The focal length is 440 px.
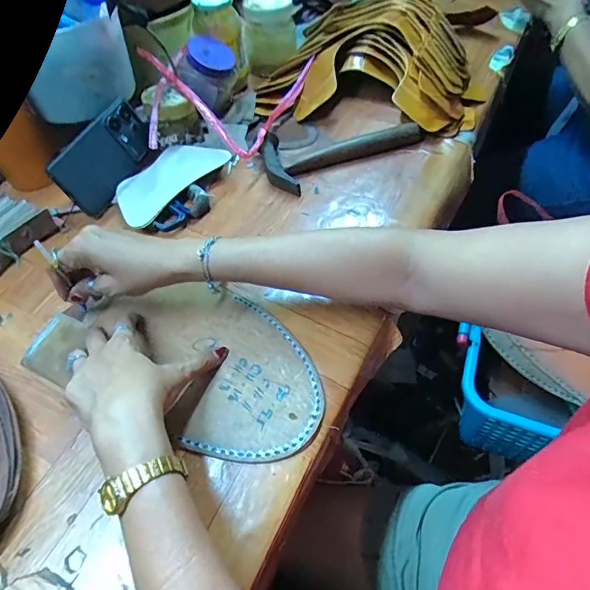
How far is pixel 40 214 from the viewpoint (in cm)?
53.8

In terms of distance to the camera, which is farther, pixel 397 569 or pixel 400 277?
pixel 397 569

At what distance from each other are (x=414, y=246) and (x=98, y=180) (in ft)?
1.413

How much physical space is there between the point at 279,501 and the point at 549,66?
29.86 inches

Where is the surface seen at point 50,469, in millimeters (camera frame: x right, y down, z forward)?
(-214, 153, 383)

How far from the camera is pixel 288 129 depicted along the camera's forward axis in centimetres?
65.4

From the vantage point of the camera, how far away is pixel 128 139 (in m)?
0.614

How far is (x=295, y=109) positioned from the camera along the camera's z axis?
691 mm

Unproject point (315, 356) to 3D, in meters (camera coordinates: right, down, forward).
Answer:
(0.020, 0.060, 0.423)

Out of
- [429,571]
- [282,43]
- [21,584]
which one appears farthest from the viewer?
[282,43]

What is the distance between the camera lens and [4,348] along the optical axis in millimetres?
464

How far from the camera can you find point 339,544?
0.537 metres

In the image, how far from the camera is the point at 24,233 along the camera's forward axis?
0.531 meters

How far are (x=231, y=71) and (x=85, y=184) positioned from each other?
267mm

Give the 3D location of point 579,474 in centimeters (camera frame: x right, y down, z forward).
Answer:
(15.0, 9.5, 23.1)

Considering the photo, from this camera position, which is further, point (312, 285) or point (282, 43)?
point (282, 43)

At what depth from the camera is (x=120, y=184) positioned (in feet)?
1.925

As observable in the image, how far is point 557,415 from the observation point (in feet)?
1.724

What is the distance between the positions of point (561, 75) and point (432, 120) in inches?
11.10

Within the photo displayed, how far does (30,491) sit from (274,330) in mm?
253

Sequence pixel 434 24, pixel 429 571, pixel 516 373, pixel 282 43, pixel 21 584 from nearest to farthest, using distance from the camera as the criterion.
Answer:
pixel 21 584
pixel 429 571
pixel 516 373
pixel 434 24
pixel 282 43

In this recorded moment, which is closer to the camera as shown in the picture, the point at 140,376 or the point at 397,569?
the point at 140,376

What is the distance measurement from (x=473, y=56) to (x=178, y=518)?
83.6 centimetres
